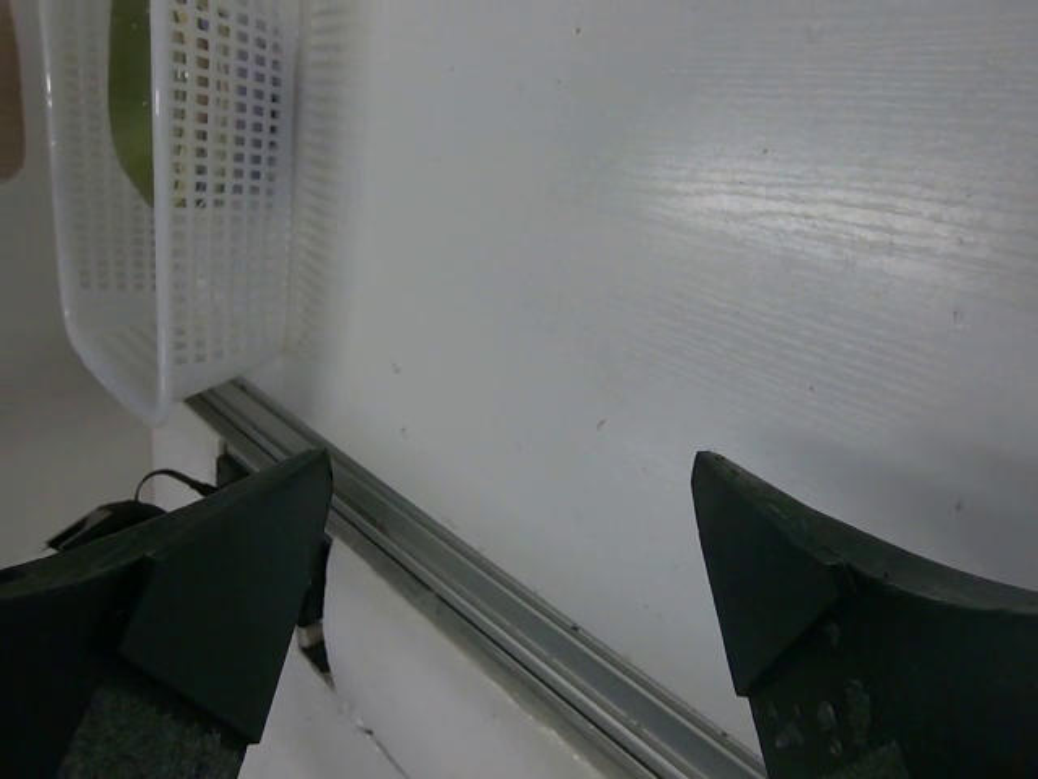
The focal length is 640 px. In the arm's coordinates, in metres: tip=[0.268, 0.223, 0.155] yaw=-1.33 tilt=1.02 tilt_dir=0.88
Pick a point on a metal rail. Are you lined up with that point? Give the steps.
Metal rail: at (639, 726)
Where the gripper would land if lowered vertically: (764, 406)
Error right in the picture: about -0.059 m
Error up in the picture: about -0.166 m
Picture right, in the arm's axes = (cos(yaw), sin(yaw)) = (cos(-1.33), sin(-1.33)) = (0.238, -0.971)
Picture up, in the arm's axes = (-sin(yaw), cos(yaw)) = (0.971, 0.238)
Move = error right * picture right + error up * picture up = -0.059 * (0.238, -0.971) + (-0.166) * (0.971, 0.238) = (-0.175, 0.018) m
Goal = tip + move = (0.268, 0.223) + (-0.175, 0.018) = (0.093, 0.241) m
Distance to move = sqrt((-0.175)^2 + 0.018^2) = 0.176 m
Lined up (within 0.02 m)? 0.176 >= 0.02, so no
